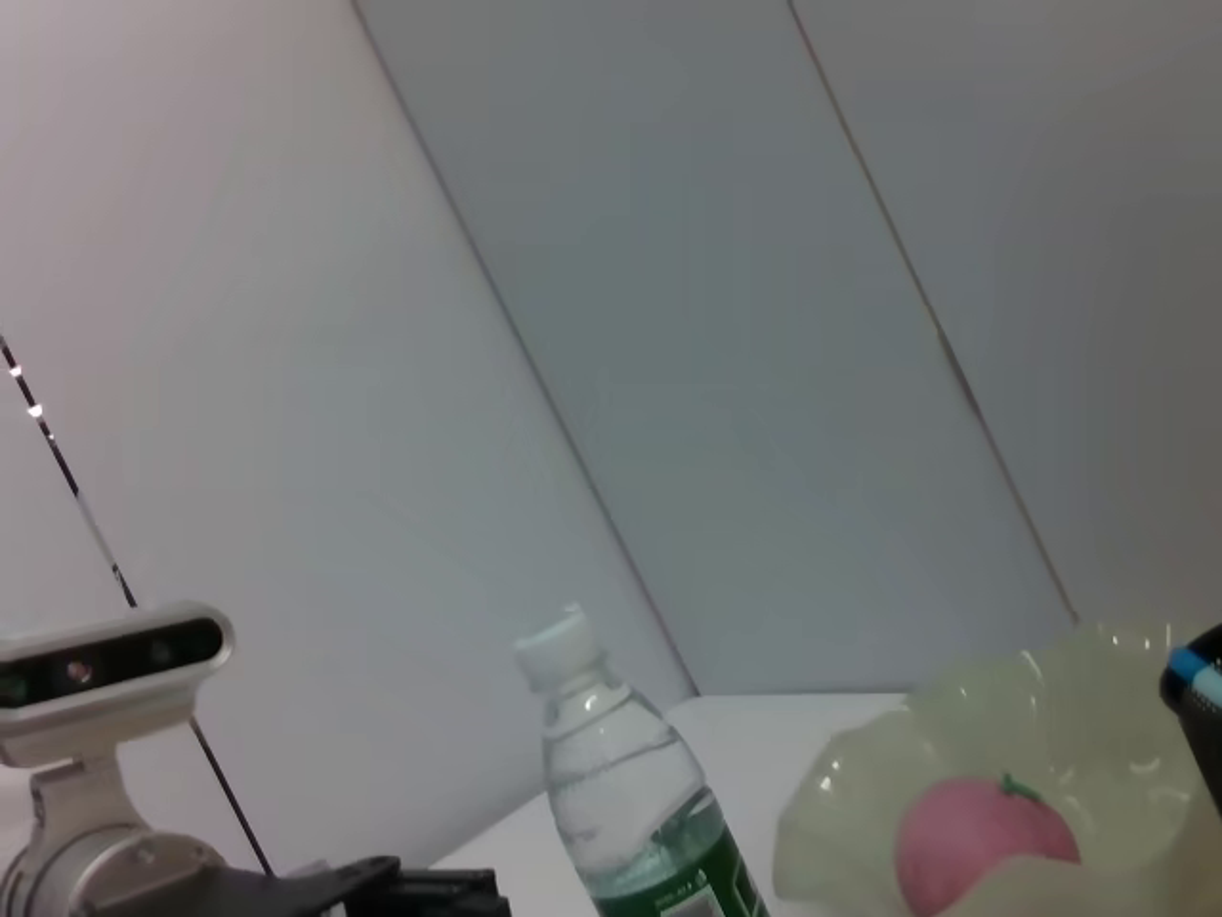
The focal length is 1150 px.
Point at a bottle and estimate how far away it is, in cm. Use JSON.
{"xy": [646, 839], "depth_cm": 42.0}
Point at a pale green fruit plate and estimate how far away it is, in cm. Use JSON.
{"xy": [1066, 717], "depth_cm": 52.5}
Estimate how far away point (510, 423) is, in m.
0.938
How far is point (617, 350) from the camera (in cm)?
84.2
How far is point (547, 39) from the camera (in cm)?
75.8
